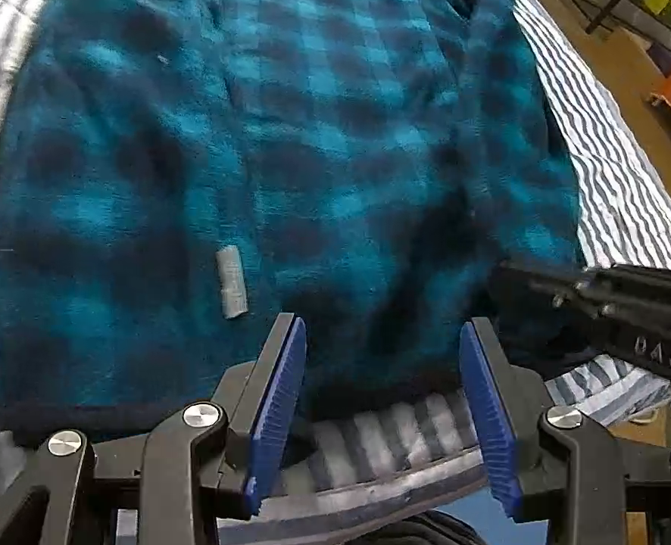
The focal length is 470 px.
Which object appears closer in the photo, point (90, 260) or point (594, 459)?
point (594, 459)

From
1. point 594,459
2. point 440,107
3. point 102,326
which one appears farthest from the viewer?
point 440,107

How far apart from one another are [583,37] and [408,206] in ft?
7.341

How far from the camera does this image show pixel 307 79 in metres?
0.311

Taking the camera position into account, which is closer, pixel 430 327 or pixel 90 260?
pixel 90 260

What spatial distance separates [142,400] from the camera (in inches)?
6.68

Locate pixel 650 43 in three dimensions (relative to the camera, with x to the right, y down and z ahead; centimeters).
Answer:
(162.2, -114.9, 178.7)

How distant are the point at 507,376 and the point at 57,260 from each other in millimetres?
178

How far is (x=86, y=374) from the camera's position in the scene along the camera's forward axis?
0.542 ft

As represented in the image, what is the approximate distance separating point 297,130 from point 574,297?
191mm

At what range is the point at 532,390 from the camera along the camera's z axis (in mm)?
87

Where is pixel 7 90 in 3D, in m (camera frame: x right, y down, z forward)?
(-0.216, -0.107, 0.228)

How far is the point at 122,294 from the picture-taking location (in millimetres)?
185

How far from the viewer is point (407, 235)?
0.873ft

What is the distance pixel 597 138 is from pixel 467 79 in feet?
0.806

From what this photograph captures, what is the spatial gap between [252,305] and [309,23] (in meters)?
0.265

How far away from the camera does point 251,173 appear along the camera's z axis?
0.251m

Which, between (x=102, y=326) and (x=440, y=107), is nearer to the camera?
(x=102, y=326)

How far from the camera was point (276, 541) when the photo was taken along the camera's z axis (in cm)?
19.0

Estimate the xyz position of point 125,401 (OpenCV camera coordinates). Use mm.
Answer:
(-84, 53, 167)

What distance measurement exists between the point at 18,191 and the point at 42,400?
3.68 inches

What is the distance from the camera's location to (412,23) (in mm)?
393

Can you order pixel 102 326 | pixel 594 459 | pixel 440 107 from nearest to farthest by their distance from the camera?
pixel 594 459
pixel 102 326
pixel 440 107
